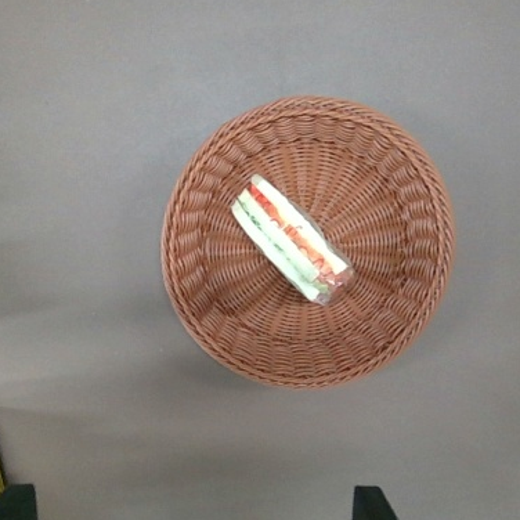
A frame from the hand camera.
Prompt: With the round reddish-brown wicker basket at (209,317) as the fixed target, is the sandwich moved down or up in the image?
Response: Down.

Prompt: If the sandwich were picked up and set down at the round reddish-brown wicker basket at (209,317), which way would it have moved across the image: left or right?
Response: Left.

